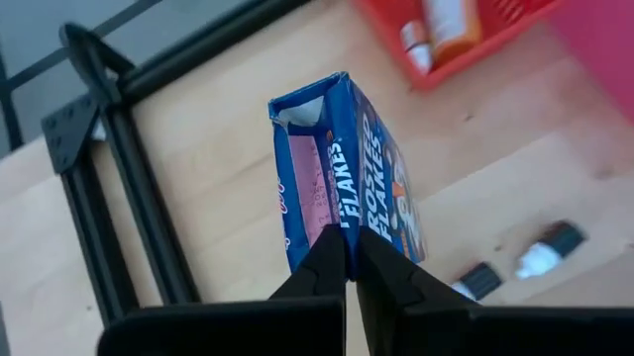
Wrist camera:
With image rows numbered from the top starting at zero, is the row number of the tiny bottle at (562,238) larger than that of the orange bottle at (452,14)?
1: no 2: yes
2: yes
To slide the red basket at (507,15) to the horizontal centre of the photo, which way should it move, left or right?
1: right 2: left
2: left
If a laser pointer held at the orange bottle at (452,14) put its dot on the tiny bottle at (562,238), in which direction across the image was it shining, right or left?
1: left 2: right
2: right
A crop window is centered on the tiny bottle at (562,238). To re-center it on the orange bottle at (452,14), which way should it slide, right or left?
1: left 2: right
1: left
